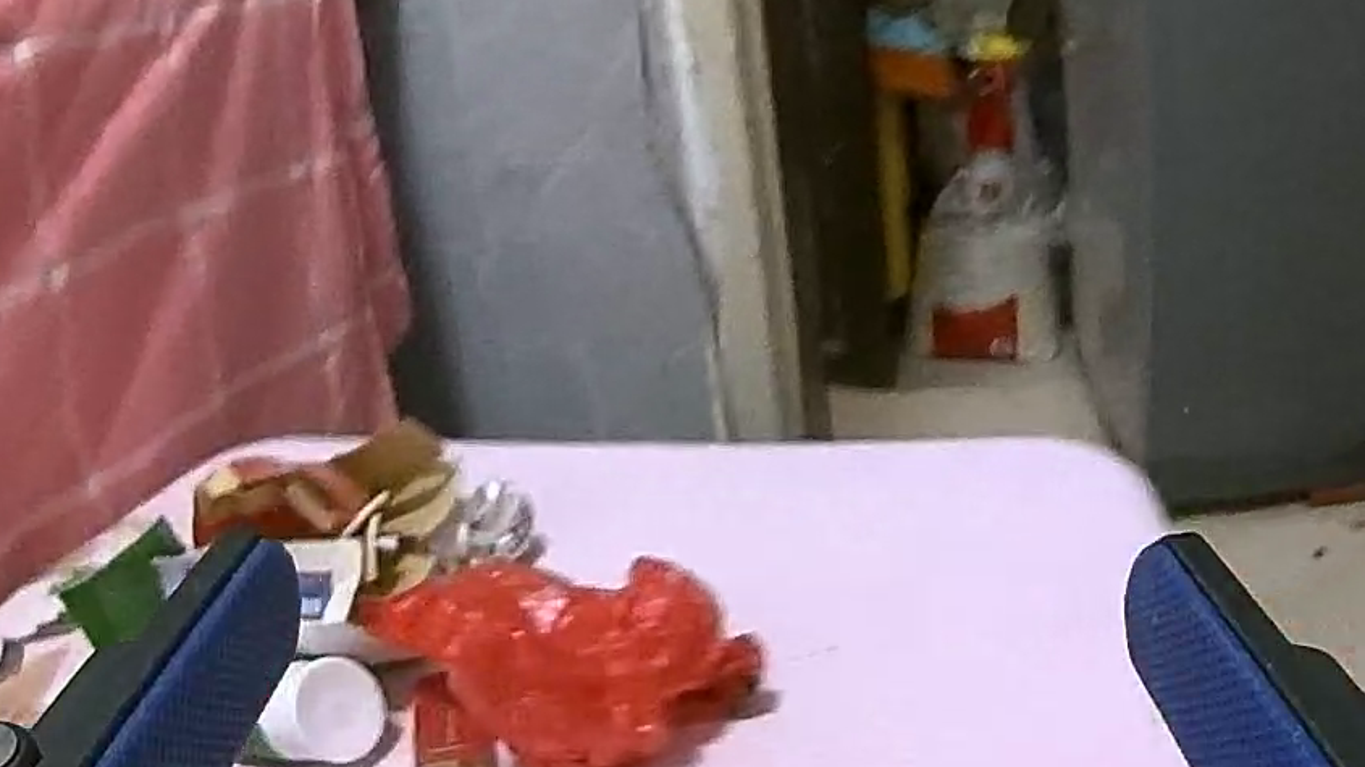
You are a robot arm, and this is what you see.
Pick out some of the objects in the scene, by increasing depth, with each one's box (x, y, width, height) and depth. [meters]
- white paper cup: [260, 657, 128, 108], 0.244 m
- brown food wrapper: [192, 420, 260, 126], 0.317 m

